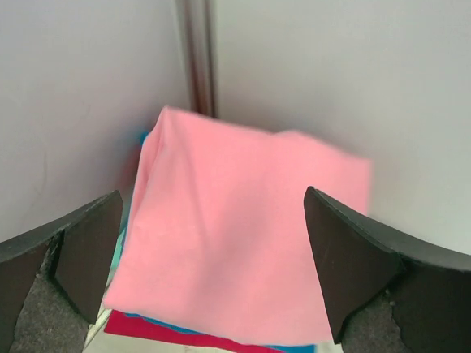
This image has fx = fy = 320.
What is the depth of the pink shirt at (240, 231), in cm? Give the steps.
Physical size ≈ 19.0 cm
Opposite edges: (215, 334), (266, 132)
Size in the image = √((266 - 215)² + (334 - 132)²) = 208 px
Depth = focal length · physical size / size in the image = 320 · 19.0 / 208 = 29.2 cm
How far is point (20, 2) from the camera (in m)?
0.181
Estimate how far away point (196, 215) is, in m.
0.304
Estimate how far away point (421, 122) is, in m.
0.282
